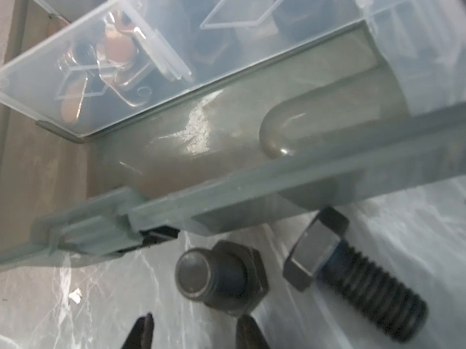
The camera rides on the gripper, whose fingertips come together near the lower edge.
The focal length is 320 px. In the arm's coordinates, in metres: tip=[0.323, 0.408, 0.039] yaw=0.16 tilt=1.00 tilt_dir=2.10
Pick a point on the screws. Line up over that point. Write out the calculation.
Screws: pixel (222, 283)
Going straight down, the gripper lands at: (223, 328)
Gap right in the image ≈ 0.012 m
Gap up in the image ≈ 0.012 m
Image right, in the arm's axes = (cos(yaw), sin(yaw)) = (cos(0.16), sin(0.16)) = (0.987, 0.159)
Image up, in the arm's axes = (-sin(yaw), cos(yaw)) = (-0.159, 0.987)
Move = gap right × image right + gap up × image up = 0.012 × (0.987, 0.159) + 0.012 × (-0.159, 0.987) = (0.010, 0.014) m
Target = tip + move = (0.323, 0.408) + (0.010, 0.014) = (0.333, 0.422) m
Distance to move = √(0.010² + 0.014²) = 0.017 m
Already lined up (within 0.02 m)? 0.017 < 0.02, so yes
